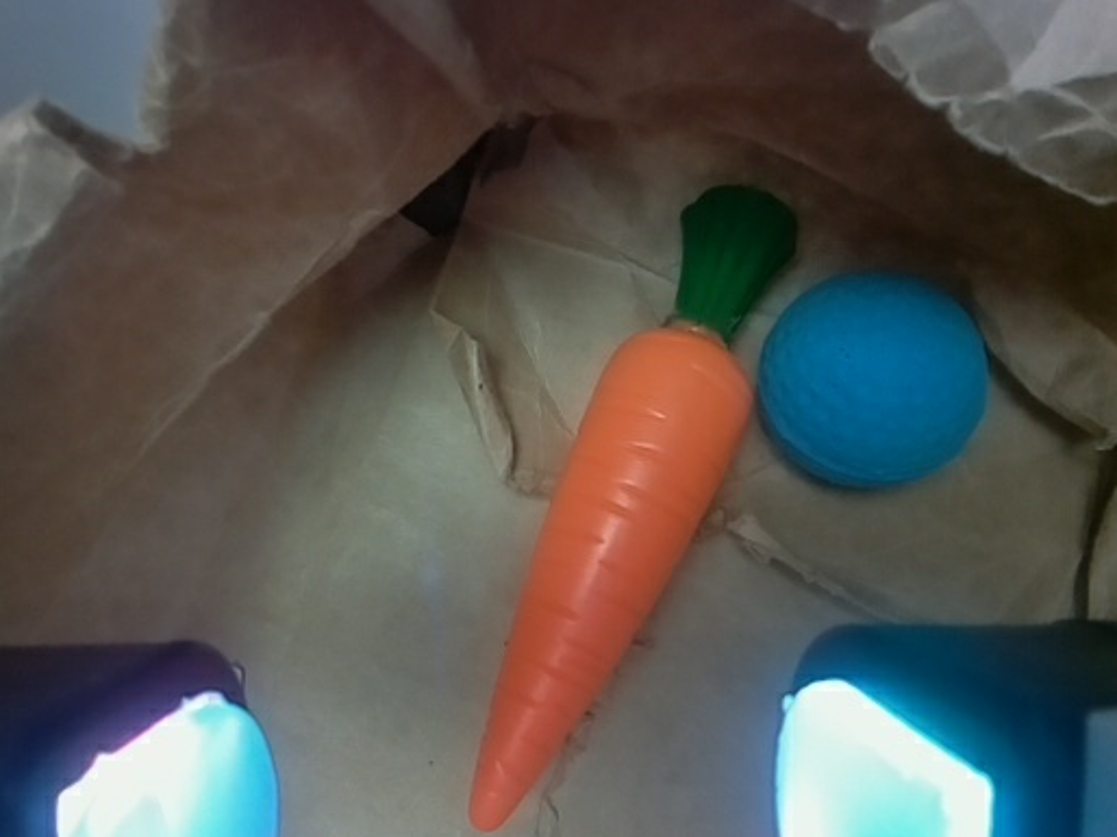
Someone behind the camera has a finger on the glossy orange toy carrot. Should I tell them to slide it right or left to reach the teal-blue ball?
[a] left
[b] right

b

Which way, left or right, should you tell someone standing behind the camera and facing the same way to turn so the teal-blue ball is straight ahead?
[a] left
[b] right

b

